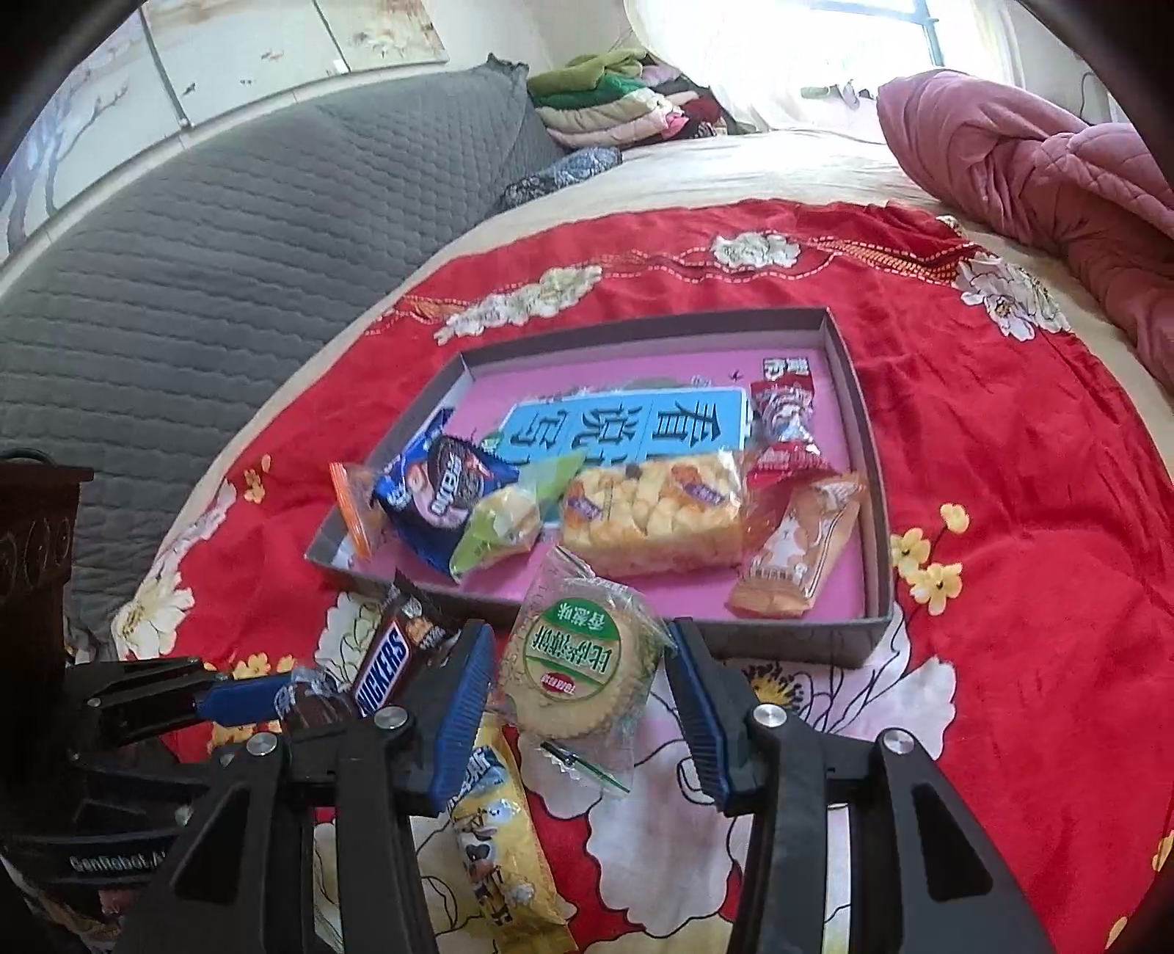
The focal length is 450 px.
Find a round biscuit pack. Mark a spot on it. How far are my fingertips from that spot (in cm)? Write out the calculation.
Where the fingertips would meet: at (586, 638), depth ≈ 12.9 cm
Round biscuit pack: at (580, 676), depth ≈ 10.4 cm
Ahead = object depth - fingertip depth = 10.4 - 12.9 = -2.5 cm
Right of the fingertips ≈ -0.1 cm
Down from the fingertips ≈ 0.3 cm
Total distance = √(ahead² + right² + down²) = √((-2.5)² + (-0.1)² + 0.3²) = 2.5 cm
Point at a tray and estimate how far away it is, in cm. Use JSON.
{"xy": [877, 558], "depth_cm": 14.4}
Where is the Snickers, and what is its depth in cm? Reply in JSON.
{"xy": [382, 668], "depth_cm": 18.7}
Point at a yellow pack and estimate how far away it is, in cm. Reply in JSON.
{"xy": [500, 845], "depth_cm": 11.9}
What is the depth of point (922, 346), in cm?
22.8
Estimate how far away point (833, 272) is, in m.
0.314
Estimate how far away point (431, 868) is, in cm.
13.2
